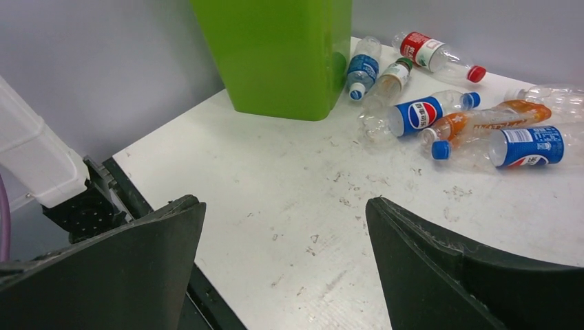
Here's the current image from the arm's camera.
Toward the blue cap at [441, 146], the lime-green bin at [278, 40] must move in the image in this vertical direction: down.
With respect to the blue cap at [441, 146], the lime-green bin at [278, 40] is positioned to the left in the frame.
